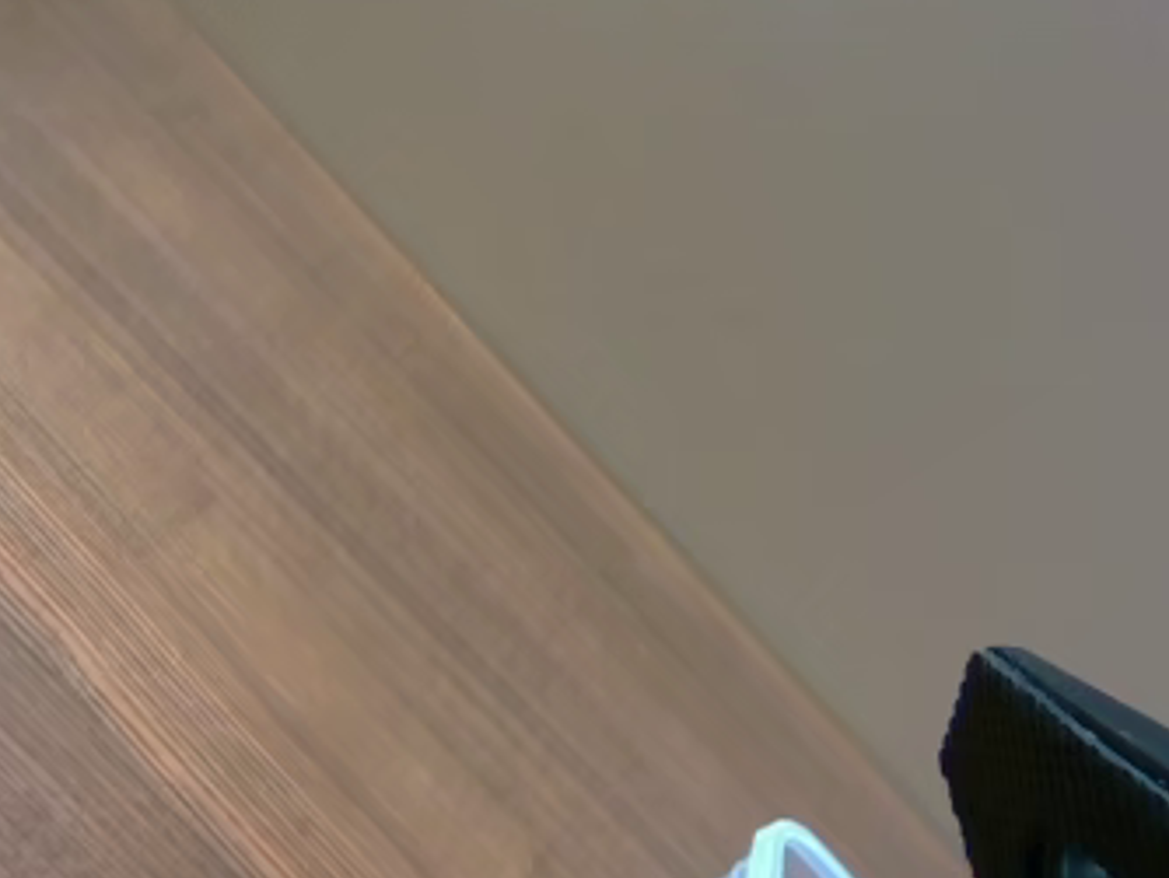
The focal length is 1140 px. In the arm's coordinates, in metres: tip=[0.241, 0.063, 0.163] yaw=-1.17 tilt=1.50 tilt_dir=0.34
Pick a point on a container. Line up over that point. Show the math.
Container: pixel (796, 862)
Where the gripper would land: below the picture
Error right in the picture ≈ 0.216 m
Error up in the picture ≈ 0.118 m
Picture right, in the arm's axes = (cos(yaw), sin(yaw)) = (cos(-1.17), sin(-1.17)) = (0.390, -0.921)
Picture up, in the arm's axes = (-sin(yaw), cos(yaw)) = (0.921, 0.390)
Move = error right * picture right + error up * picture up = 0.216 * (0.390, -0.921) + 0.118 * (0.921, 0.390) = (0.193, -0.153) m
Target = tip + move = (0.241, 0.063) + (0.193, -0.153) = (0.434, -0.090) m
Length of the move = sqrt(0.193^2 + (-0.153)^2) = 0.246 m
Lined up before the move (within 0.02 m)? 0.246 >= 0.02, so no
